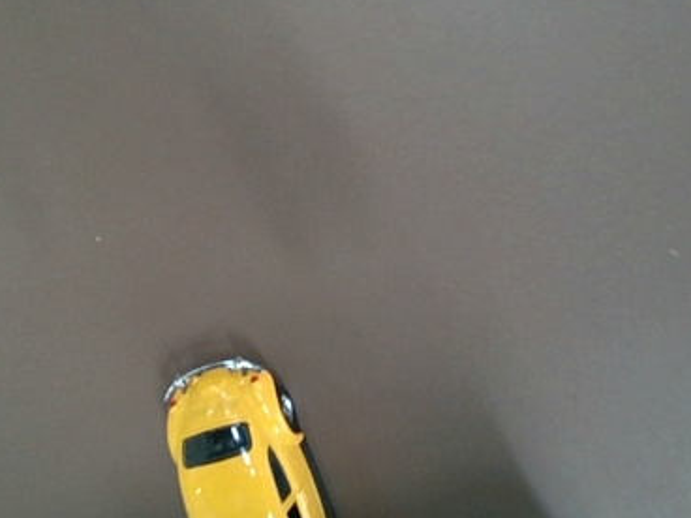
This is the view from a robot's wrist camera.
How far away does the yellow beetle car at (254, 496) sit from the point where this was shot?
Around 0.245m
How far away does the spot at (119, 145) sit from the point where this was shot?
Around 0.264m
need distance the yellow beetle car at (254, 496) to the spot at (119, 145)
Around 0.135m
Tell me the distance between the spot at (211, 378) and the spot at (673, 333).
Around 0.163m
